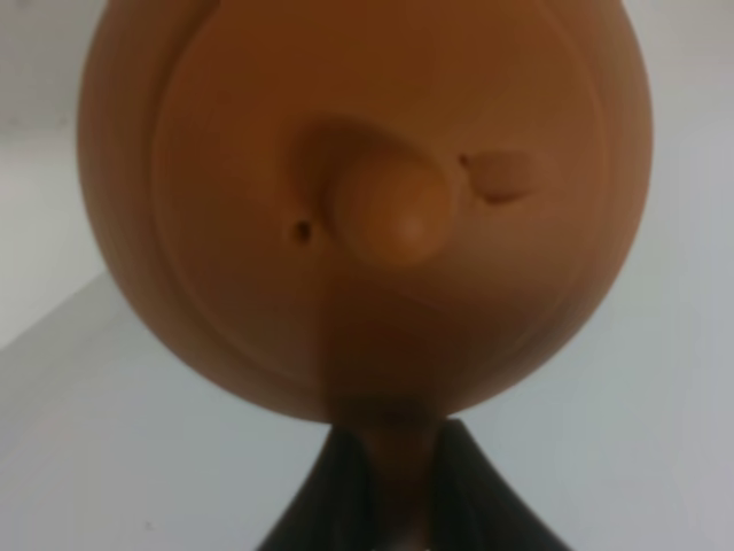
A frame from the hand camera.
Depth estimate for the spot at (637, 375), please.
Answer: approx. 37.6 cm
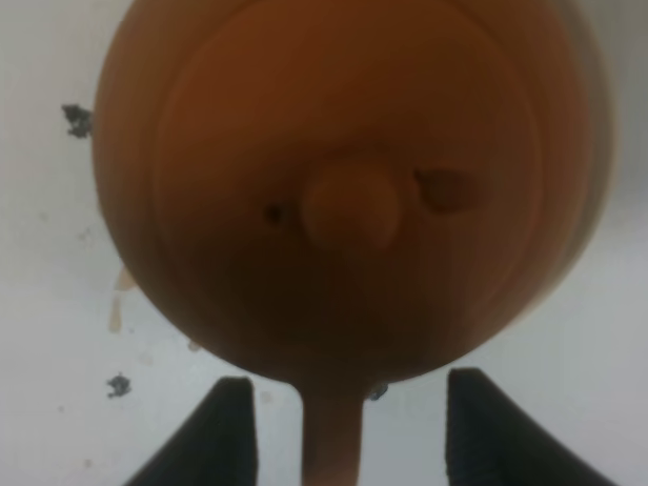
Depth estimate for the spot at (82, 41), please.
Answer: approx. 15.4 cm
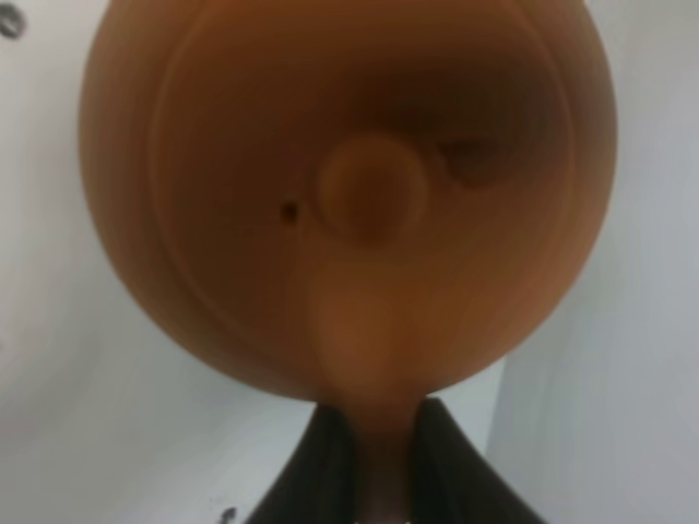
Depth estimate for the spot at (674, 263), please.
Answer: approx. 34.9 cm
